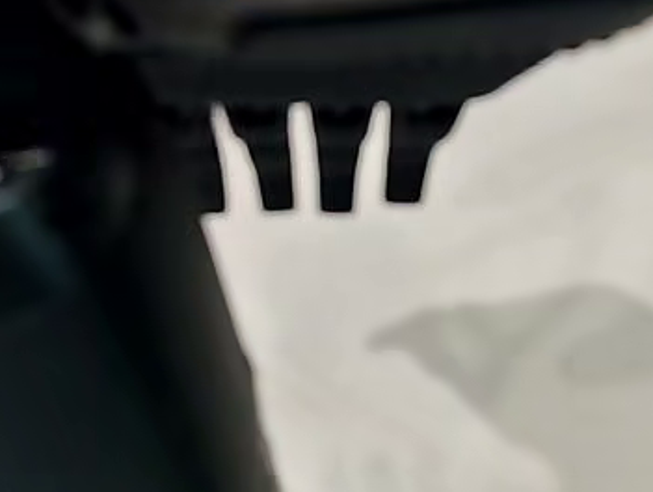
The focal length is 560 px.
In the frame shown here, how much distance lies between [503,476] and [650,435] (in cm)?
6.4

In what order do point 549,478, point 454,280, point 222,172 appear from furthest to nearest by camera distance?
point 454,280
point 549,478
point 222,172

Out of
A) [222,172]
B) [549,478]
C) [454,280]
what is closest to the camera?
[222,172]

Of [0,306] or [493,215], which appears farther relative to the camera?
[493,215]

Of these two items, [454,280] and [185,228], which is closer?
[185,228]

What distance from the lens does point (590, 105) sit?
0.31 metres

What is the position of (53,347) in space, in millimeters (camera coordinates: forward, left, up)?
(67, 32, -12)

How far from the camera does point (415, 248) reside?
344 mm

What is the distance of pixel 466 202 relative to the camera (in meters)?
0.34

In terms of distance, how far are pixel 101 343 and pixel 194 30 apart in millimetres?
39

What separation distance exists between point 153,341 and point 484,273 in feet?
0.84

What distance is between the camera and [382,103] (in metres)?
0.07

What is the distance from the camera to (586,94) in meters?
0.32

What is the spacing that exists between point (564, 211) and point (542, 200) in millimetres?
15

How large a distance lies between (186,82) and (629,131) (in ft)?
0.94

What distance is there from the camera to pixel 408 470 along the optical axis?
0.28 meters

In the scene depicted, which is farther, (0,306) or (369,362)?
(369,362)

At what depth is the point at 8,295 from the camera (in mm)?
63

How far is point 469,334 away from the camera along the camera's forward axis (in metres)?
0.29

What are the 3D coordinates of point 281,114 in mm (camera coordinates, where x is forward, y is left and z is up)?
(113, 9, 27)

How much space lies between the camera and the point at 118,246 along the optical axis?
0.217 feet

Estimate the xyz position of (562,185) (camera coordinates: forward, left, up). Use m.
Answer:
(0.299, -0.128, 0.033)

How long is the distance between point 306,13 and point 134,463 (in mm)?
65
